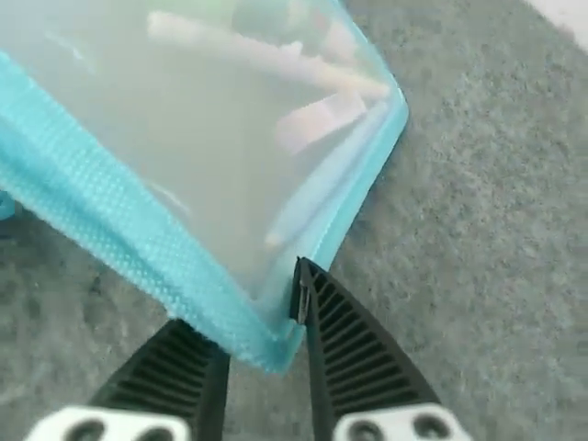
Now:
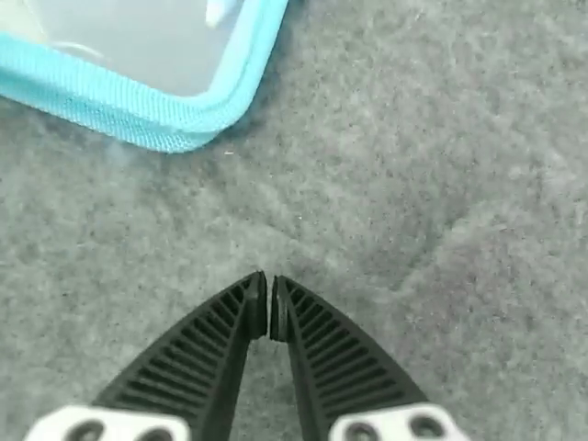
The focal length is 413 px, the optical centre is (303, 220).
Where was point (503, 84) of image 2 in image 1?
[502, 419]
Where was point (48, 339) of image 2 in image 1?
out of view
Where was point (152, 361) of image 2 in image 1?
on the gripper
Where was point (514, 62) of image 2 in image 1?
[516, 399]
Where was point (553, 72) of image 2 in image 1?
[548, 412]
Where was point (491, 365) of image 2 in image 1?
out of view
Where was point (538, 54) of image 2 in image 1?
[538, 393]
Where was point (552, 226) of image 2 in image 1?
out of view
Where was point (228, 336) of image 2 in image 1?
on the gripper
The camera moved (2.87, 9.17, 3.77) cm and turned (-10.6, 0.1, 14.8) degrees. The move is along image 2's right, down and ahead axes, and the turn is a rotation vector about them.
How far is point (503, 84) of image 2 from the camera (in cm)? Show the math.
Same point in image 1: (502, 419)
Lens distortion: small
Without the rotation = (502, 419) rotated by (10.6, -0.1, -14.8) degrees = (522, 280)
Shift in y = 280 − 84 = 196 px
Pixels from centre = 280 − 220 = 60 px
Depth = (focal length × move down − pixels from centre × move ahead) / shift = (413 × 9.17 − 60 × 3.77) / 196 = (3787.21 − 226.2) / 196 = 3561.01 / 196 = 18.2 cm
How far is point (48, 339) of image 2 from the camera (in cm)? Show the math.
Same point in image 1: out of view, so can't triangulate
Estimated depth ≈ 12.8 cm
